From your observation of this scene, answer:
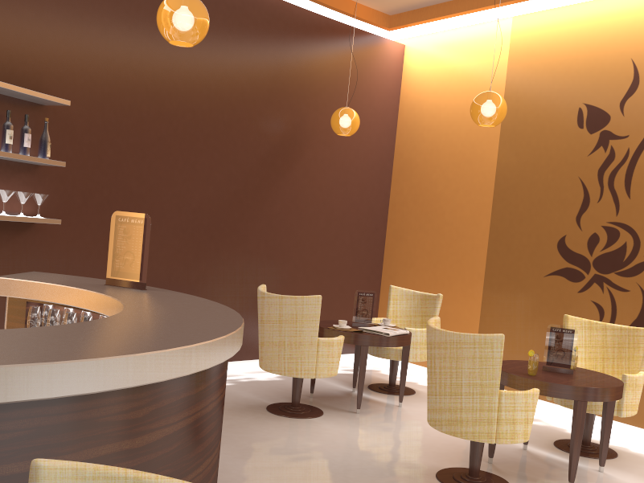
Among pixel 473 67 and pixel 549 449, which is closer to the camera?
pixel 549 449

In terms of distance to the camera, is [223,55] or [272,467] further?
[223,55]

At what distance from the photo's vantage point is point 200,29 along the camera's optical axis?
406 cm

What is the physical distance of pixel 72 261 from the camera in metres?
5.69

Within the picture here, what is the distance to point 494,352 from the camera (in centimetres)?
414

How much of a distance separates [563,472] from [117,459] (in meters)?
3.72

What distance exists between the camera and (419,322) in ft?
23.8

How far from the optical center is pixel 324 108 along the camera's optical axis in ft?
25.7

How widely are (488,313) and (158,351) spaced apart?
5631mm

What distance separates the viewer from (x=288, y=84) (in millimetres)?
7458

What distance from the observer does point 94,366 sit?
77.8 inches

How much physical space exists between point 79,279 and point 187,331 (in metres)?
1.77

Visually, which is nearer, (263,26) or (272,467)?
(272,467)

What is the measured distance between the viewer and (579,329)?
19.3 feet

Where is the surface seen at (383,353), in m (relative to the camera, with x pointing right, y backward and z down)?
(0.59, -6.81, 1.07)

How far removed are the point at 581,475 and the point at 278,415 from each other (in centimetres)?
230

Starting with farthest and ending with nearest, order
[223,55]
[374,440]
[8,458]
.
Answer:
[223,55], [374,440], [8,458]

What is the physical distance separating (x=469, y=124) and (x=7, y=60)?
464 centimetres

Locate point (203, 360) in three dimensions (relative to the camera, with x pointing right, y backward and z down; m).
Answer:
(-0.40, -2.42, 0.41)

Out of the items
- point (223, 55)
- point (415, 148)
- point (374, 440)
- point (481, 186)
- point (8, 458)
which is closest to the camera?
point (8, 458)

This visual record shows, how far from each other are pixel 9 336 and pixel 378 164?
6.55 metres

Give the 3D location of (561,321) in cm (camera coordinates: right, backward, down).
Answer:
(225, -668, 76)

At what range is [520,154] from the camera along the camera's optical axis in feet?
23.5
